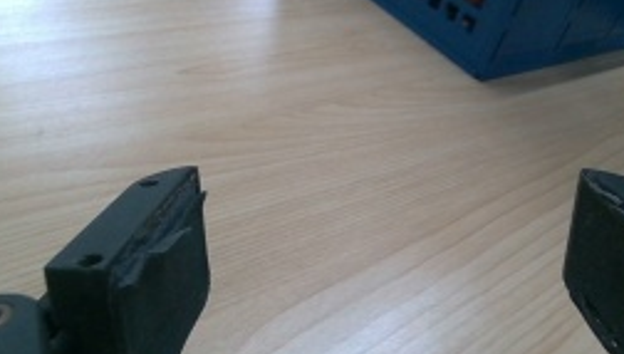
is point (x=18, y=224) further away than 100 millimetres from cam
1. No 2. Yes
2
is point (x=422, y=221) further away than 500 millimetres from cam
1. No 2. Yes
1
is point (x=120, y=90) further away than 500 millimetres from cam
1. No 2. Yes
1
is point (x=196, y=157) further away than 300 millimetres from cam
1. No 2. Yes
1
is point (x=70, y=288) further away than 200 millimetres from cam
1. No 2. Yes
1
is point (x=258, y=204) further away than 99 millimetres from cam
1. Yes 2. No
1
